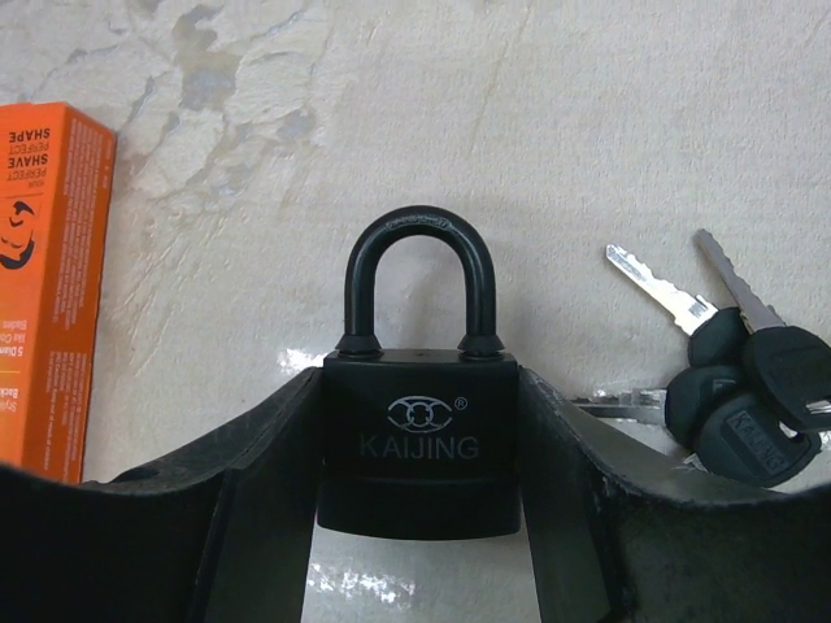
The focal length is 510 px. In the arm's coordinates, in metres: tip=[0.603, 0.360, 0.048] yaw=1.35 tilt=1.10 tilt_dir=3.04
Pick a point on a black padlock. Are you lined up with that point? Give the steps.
Black padlock: pixel (420, 467)
Going straight down, the gripper lands at: (420, 380)
Gap right in the picture ≈ 0.004 m
Gap up in the picture ≈ -0.024 m
Picture right, in the arm's axes = (cos(yaw), sin(yaw)) = (cos(1.35), sin(1.35)) = (0.219, 0.976)
Picture up, in the arm's axes = (-sin(yaw), cos(yaw)) = (-0.976, 0.219)
Move = gap right * picture right + gap up * picture up = 0.004 * (0.219, 0.976) + (-0.024) * (-0.976, 0.219) = (0.024, -0.001) m
Goal = tip + move = (0.603, 0.360) + (0.024, -0.001) = (0.627, 0.359) m
Length of the move = sqrt(0.024^2 + (-0.001)^2) = 0.024 m
Lined up (within 0.02 m)? 0.024 >= 0.02, so no
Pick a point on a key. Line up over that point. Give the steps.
Key: pixel (717, 331)
Going straight down, the gripper lands at: (420, 380)
Gap right in the picture ≈ 0.085 m
Gap up in the picture ≈ 0.014 m
Picture right, in the arm's axes = (cos(yaw), sin(yaw)) = (cos(1.35), sin(1.35)) = (0.219, 0.976)
Picture up, in the arm's axes = (-sin(yaw), cos(yaw)) = (-0.976, 0.219)
Move = gap right * picture right + gap up * picture up = 0.085 * (0.219, 0.976) + 0.014 * (-0.976, 0.219) = (0.005, 0.086) m
Goal = tip + move = (0.603, 0.360) + (0.005, 0.086) = (0.608, 0.446) m
Length of the move = sqrt(0.005^2 + 0.086^2) = 0.086 m
Lined up to begin with (within 0.02 m)? 0.086 >= 0.02, so no
